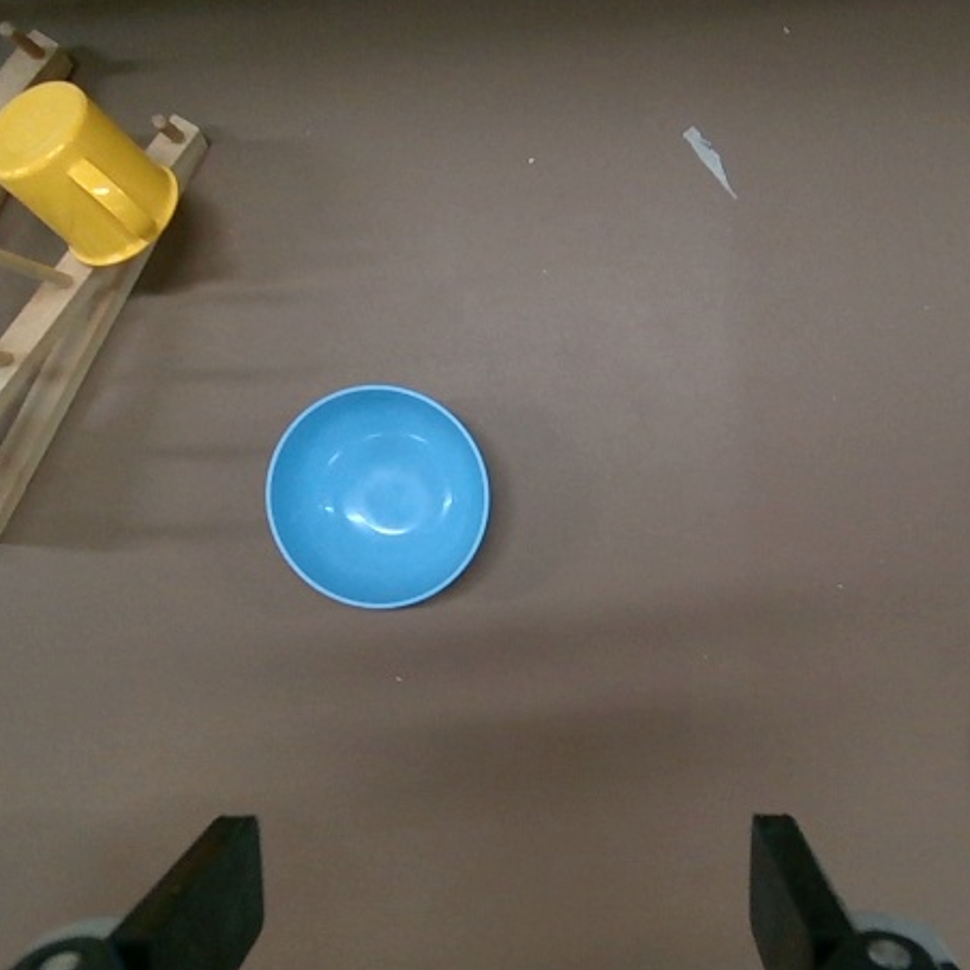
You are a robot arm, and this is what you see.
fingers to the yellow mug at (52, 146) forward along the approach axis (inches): 10.9
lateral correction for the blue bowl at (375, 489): left
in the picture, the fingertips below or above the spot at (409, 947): above
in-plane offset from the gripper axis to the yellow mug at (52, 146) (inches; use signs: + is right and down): (-9.9, -9.0)
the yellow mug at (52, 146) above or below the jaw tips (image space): above
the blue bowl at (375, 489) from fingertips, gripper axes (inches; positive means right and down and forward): (-4.3, -1.9, 14.8)
